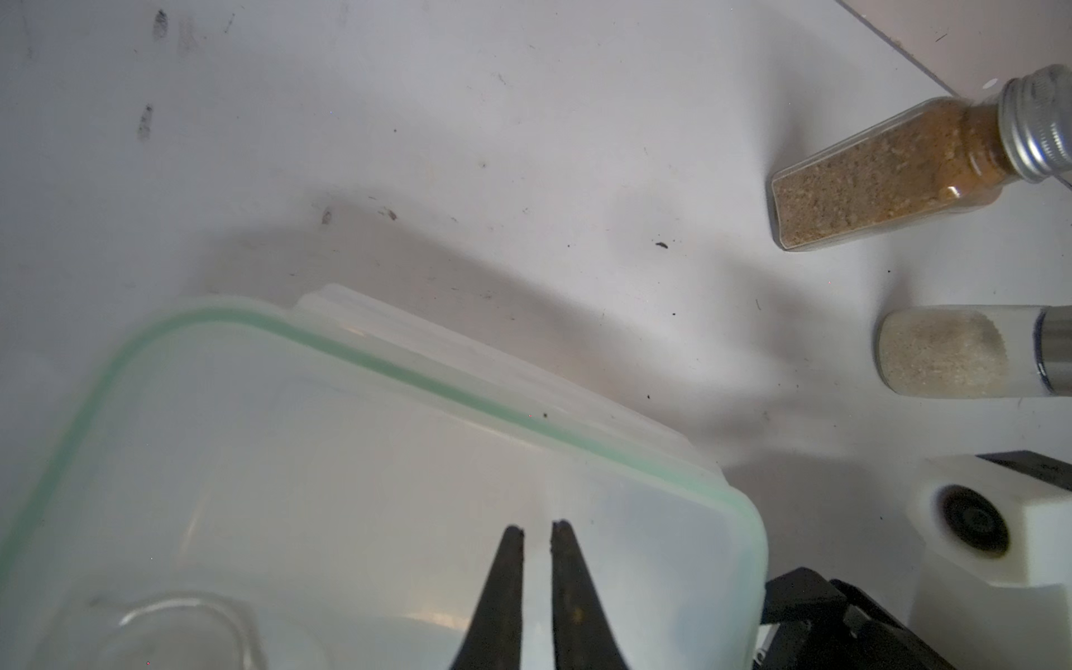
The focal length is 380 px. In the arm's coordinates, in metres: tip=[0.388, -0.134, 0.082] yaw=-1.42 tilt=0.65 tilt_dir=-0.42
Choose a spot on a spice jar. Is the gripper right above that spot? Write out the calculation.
Spice jar: at (936, 159)
Going straight down, the gripper lands at: (467, 461)
Offset right in the picture ~ 0.204 m
Offset up in the picture ~ 0.130 m
Picture right, in the arm's axes = (cos(yaw), sin(yaw)) = (cos(-1.42), sin(-1.42)) = (0.150, -0.989)
Picture up, in the arm's axes = (-sin(yaw), cos(yaw)) = (0.989, 0.150)
Move = offset right * picture right + offset up * picture up = 0.204 * (0.150, -0.989) + 0.130 * (0.989, 0.150) = (0.159, -0.182) m
Target = tip + move = (0.388, -0.134) + (0.159, -0.182) = (0.547, -0.316) m
Distance to move = sqrt(0.159**2 + (-0.182)**2) = 0.242 m
Lined up (within 0.02 m)? 0.242 >= 0.02, so no
